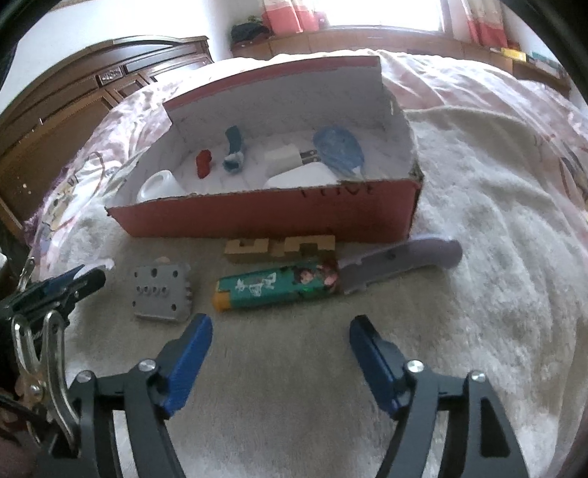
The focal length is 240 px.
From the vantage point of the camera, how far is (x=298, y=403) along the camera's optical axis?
3.95 inches

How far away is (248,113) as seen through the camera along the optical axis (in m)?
0.256

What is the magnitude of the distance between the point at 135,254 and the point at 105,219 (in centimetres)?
12.9

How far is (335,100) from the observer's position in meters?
0.224

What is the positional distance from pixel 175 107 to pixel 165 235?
0.185 m

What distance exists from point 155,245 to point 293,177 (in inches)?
5.70

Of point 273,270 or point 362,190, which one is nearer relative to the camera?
point 362,190

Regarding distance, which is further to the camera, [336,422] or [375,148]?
[375,148]

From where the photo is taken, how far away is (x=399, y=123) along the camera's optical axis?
0.567 feet

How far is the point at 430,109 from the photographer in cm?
24.4

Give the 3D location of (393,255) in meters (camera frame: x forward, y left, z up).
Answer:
(0.128, -0.058, -0.009)

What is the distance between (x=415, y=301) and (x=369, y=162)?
5.27 inches

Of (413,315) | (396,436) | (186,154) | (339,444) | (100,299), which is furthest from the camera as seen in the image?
(186,154)

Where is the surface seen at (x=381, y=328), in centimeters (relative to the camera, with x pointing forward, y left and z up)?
(11.6, -4.8, -4.8)

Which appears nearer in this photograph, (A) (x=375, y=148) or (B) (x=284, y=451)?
(B) (x=284, y=451)

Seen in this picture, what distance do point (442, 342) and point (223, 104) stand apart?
1.028 ft

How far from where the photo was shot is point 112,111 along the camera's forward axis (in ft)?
1.674

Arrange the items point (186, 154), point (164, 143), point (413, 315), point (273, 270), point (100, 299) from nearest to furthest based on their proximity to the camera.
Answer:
point (413, 315) < point (273, 270) < point (100, 299) < point (164, 143) < point (186, 154)

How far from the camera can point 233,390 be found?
0.110 m

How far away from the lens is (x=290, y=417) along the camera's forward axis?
0.315 ft

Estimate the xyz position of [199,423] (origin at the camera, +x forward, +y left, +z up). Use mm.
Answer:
(98, 54, -107)

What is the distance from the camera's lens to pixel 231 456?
3.29 inches

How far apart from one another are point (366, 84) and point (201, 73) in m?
0.937
